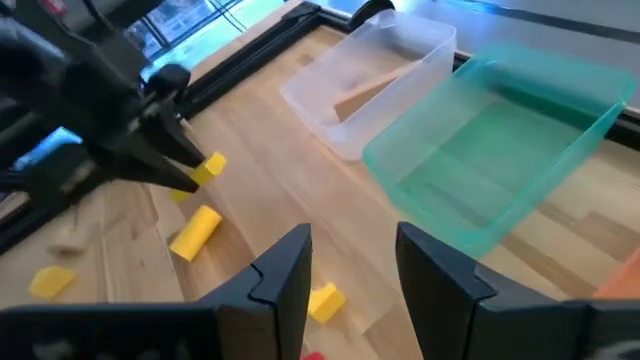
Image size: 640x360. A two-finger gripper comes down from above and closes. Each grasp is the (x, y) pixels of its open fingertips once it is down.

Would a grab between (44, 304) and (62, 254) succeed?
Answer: No

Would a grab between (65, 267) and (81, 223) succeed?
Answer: Yes

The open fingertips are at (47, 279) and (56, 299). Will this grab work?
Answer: Yes

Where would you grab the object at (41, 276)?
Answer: [[42, 309], [64, 265]]

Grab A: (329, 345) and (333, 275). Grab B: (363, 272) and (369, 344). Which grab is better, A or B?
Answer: A

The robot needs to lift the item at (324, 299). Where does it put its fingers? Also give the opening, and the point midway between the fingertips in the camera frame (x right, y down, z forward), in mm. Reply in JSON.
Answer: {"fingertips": [[311, 285], [353, 324]], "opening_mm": 53, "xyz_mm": [4, 105, 280]}

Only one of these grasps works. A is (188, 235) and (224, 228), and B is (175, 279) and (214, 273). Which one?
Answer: A

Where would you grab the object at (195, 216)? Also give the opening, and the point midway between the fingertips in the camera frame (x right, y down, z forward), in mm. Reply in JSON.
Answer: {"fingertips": [[182, 269], [222, 208]], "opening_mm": 81, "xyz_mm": [-145, 65, 380]}

